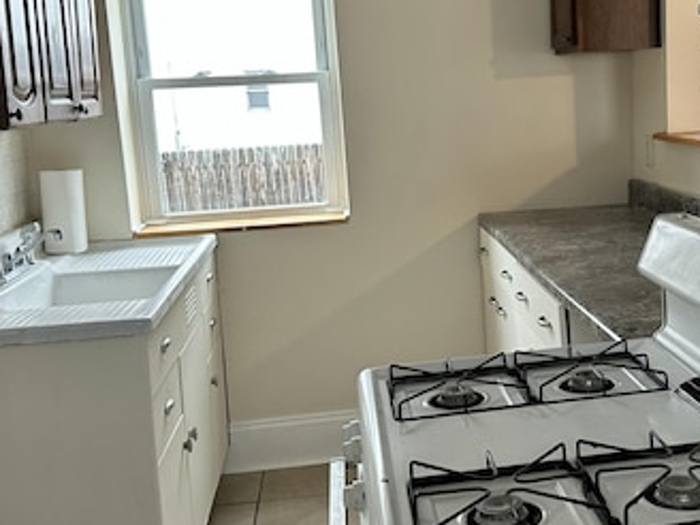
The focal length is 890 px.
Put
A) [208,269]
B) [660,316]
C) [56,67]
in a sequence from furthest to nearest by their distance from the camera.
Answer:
[208,269] > [56,67] > [660,316]

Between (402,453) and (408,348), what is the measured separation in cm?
233

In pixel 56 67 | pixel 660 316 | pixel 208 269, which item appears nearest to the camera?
pixel 660 316

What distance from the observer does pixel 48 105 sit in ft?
8.74

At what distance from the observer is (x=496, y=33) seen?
349 centimetres

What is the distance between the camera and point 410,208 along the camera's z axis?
3616 mm

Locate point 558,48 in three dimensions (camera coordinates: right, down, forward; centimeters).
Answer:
(83, -85, 342)

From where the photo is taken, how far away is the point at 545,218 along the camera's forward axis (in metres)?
3.49

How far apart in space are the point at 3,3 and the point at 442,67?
1.72 m

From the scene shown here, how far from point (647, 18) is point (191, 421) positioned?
213cm

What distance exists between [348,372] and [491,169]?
3.36 feet

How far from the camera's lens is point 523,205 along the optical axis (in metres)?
3.63

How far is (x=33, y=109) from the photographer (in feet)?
8.28

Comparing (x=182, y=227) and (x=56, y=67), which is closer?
(x=56, y=67)

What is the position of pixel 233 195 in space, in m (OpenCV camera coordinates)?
(-0.47, -0.28, 3.75)

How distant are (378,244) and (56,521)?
5.49 ft

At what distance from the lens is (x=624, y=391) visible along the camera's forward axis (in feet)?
5.21

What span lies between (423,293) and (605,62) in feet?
4.00

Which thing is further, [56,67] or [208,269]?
[208,269]

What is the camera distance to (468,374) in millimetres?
1751

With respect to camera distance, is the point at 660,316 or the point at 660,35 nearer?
the point at 660,316

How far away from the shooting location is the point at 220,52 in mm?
3619

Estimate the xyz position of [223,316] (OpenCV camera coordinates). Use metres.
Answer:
(-0.50, 0.21, 3.66)
